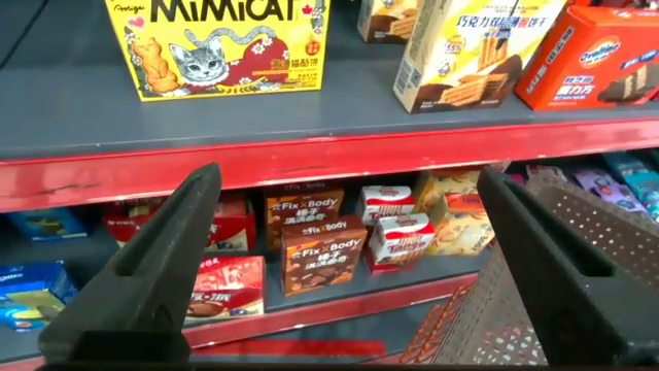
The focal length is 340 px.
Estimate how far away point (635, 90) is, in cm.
42.7
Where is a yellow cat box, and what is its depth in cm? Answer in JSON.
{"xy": [221, 42], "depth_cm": 30.3}
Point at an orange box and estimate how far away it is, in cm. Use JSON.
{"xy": [602, 52], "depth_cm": 36.5}
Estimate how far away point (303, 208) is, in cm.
65.1
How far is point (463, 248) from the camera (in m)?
0.86
